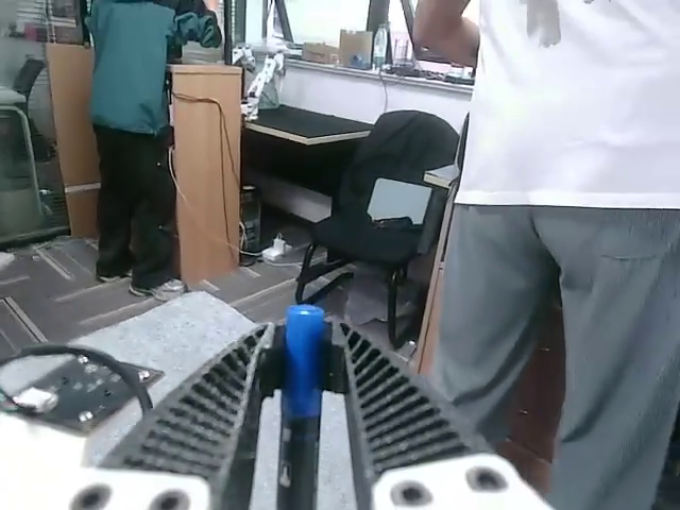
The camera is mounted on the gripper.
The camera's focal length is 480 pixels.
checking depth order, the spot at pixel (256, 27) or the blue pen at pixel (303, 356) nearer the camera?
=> The blue pen at pixel (303, 356) is closest.
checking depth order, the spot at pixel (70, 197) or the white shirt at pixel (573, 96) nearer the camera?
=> The white shirt at pixel (573, 96) is closest.
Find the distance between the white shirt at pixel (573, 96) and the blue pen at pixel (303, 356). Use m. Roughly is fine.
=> 0.52m
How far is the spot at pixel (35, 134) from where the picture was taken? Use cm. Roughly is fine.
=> Approximately 215cm.
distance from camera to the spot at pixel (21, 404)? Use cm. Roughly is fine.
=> Depth: 49cm.
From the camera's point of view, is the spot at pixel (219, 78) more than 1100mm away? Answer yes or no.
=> yes
